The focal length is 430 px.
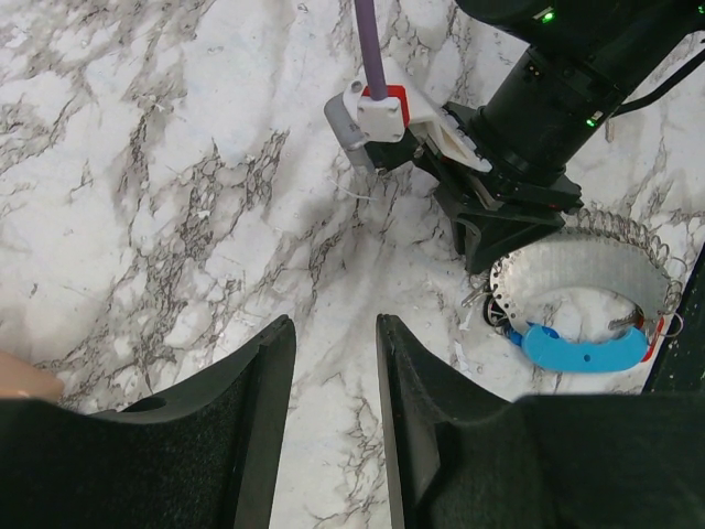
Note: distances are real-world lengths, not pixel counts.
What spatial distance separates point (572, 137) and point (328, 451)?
10.57 inches

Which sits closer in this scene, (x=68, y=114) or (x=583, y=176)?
(x=68, y=114)

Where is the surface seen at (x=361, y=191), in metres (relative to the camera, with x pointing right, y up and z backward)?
(0.004, 0.063, -0.345)

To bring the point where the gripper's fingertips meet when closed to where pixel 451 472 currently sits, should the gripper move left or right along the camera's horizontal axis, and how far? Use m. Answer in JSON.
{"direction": "right", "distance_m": 0.019}

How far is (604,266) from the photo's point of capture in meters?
0.378

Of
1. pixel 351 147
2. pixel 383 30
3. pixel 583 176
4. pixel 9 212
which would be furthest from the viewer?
pixel 583 176

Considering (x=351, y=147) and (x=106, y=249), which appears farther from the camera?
(x=106, y=249)

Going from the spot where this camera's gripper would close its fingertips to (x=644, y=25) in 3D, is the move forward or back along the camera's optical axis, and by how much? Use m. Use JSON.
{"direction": "forward", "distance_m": 0.034}

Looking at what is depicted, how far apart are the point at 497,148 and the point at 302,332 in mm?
190

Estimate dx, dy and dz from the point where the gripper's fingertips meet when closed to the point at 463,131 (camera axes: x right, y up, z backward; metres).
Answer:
(0.065, 0.094, -0.086)

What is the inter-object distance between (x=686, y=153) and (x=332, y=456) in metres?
0.420

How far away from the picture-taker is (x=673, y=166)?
1.303 ft

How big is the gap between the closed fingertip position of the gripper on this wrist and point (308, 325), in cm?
18.7

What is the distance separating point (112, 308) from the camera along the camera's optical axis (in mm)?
309

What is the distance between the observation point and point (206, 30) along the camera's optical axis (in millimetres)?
332

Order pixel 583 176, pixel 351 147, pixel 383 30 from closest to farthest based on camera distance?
1. pixel 351 147
2. pixel 383 30
3. pixel 583 176

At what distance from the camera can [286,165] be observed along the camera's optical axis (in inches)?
13.24

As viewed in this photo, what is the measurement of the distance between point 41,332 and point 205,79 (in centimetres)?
21.9

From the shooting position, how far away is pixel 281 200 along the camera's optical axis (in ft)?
1.096

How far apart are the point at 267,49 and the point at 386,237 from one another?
0.578 feet

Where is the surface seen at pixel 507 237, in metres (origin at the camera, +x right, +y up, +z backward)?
(0.102, 0.022, -0.292)

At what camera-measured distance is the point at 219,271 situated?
32.3 centimetres

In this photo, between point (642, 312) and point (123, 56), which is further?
point (642, 312)

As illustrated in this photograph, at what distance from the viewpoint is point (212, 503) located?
66 millimetres

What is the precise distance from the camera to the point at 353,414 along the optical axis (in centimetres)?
33.4

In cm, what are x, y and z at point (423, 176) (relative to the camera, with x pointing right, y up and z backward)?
(5.5, 7.7, -35.4)

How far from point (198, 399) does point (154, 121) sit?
12.02 inches
